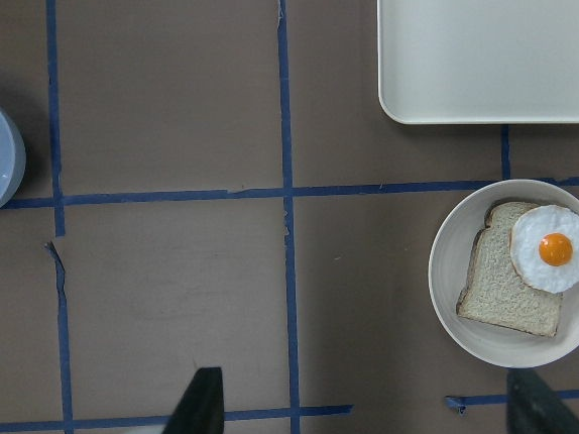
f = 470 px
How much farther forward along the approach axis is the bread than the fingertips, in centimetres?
32.6
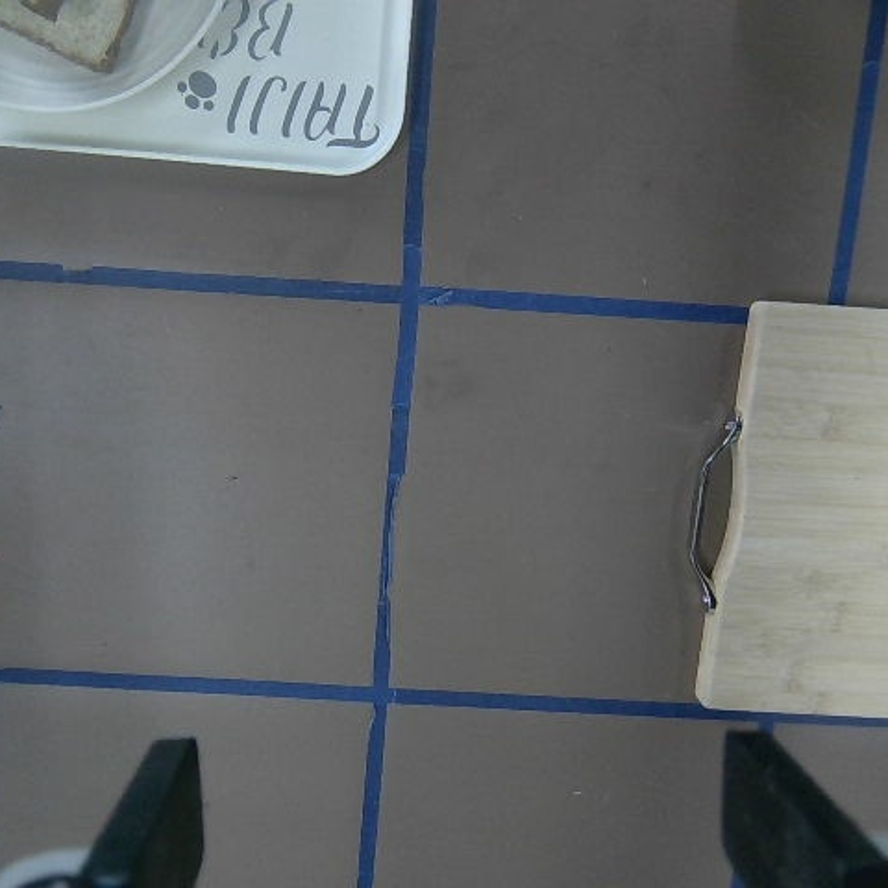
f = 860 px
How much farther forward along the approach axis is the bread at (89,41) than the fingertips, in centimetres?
29.3
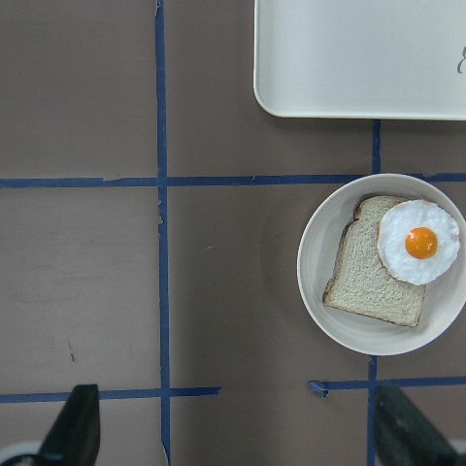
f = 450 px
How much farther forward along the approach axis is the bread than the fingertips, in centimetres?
32.9
